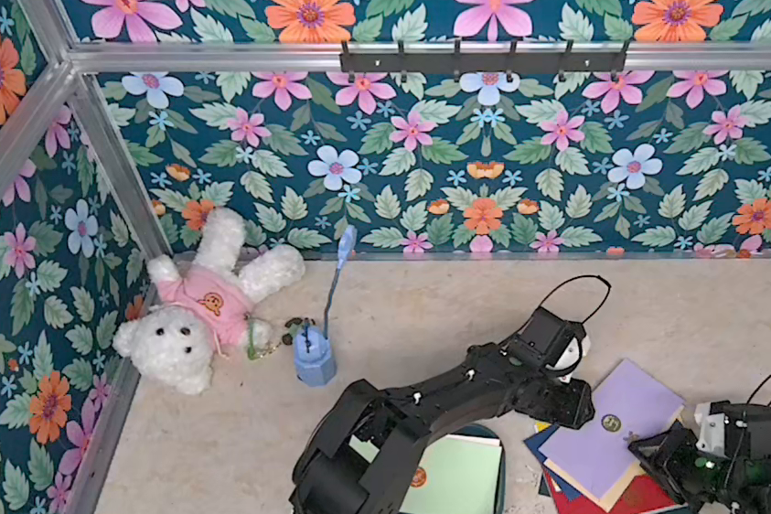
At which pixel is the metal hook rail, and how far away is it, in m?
(510, 61), 0.939 m
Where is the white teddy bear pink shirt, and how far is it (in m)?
(193, 315), 1.019 m
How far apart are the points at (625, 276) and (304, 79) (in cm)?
64.2
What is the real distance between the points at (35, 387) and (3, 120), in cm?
35.3
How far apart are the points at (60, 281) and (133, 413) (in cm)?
22.3
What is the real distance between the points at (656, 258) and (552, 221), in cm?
21.4
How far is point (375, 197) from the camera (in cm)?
116.7
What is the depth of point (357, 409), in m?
0.621
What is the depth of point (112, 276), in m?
1.123
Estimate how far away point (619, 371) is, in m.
1.057
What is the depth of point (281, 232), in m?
1.219
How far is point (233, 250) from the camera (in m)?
1.119
